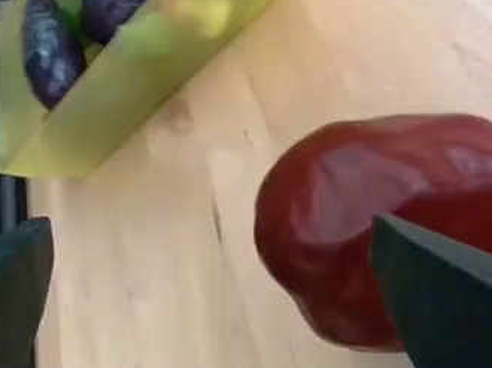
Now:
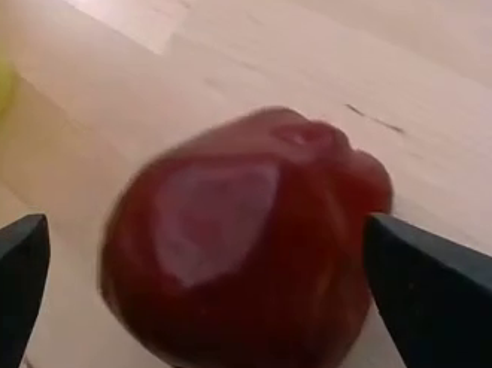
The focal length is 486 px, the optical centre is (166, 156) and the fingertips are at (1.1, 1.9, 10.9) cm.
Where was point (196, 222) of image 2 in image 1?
[328, 196]
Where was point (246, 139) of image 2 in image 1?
[414, 141]
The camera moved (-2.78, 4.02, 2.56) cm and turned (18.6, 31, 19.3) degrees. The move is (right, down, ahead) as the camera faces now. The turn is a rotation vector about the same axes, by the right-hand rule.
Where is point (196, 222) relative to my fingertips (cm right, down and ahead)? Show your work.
In image 1: (328, 196)
Lens distortion: small
Corrected for the turn = (328, 196) rotated by (-18.6, -31, -19.3) degrees = (95, 347)
Disparity in y = 347 - 222 = 125 px
Pixels from centre = 347 - 156 = 191 px
Depth = (focal length * move down - pixels from centre * move ahead) / disparity = (486 * 4.02 - 191 * 2.56) / 125 = (1953.72 - 488.96) / 125 = 1464.76 / 125 = 11.7 cm
Right of the camera = (x - centre x) * depth / focal length = (196 - 166) * 11.7 / 486 = 0.7 cm
Down from the camera = (y - centre y) * depth / focal length = (222 - 156) * 11.7 / 486 = 1.6 cm
Offset = (right, down, depth) - fingertips = (0.7, 1.6, 11.7) - (1.1, 1.9, 10.9) = (-0.4, -0.3, 0.8) cm
Would the fingertips close on that exact spot? maybe
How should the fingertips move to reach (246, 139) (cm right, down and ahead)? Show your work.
In image 1: (414, 141)
Lens distortion: small
Corrected for the turn = (414, 141) rotated by (-18.6, -31, -19.3) degrees = (146, 264)
Disparity in y = 264 - 139 = 125 px
Pixels from centre = 264 - 156 = 108 px
Depth = (focal length * move down - pixels from centre * move ahead) / disparity = (486 * 4.02 - 108 * 2.56) / 125 = (1953.72 - 276.48) / 125 = 1677.24 / 125 = 13.4 cm
Right of the camera = (x - centre x) * depth / focal length = (246 - 166) * 13.4 / 486 = 2.2 cm
Down from the camera = (y - centre y) * depth / focal length = (139 - 156) * 13.4 / 486 = -0.5 cm
Offset = (right, down, depth) - fingertips = (2.2, -0.5, 13.4) - (1.1, 1.9, 10.9) = (1.1, -2.4, 2.5) cm
Would the fingertips close on that exact spot? no
